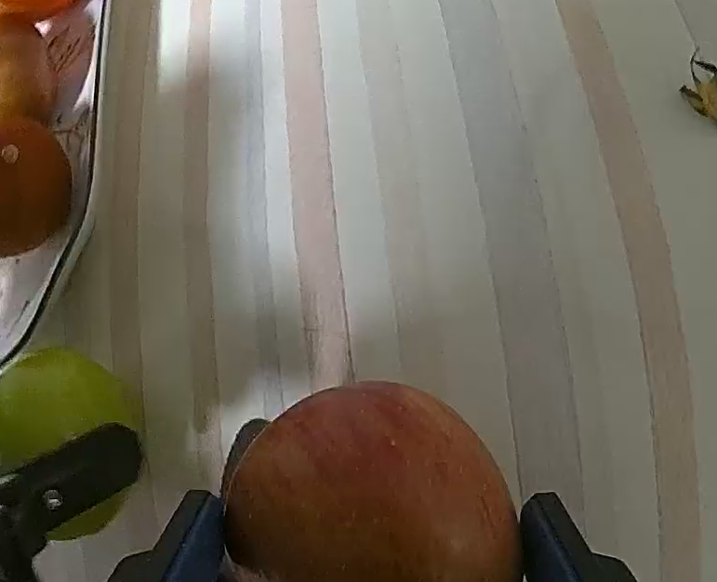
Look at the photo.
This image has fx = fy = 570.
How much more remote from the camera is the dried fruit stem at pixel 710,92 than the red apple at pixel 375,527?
The range offset of the dried fruit stem at pixel 710,92 beyond the red apple at pixel 375,527 is 5.0 cm.
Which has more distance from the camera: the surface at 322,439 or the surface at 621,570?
Of the two, the surface at 621,570 and the surface at 322,439, the farther is the surface at 322,439.
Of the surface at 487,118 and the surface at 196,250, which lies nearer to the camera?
Comparing how far the surface at 487,118 and the surface at 196,250 are from the camera, the nearer is the surface at 487,118.
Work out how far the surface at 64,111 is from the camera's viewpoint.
The distance between the lens and the surface at 64,111 is 22.6 cm.
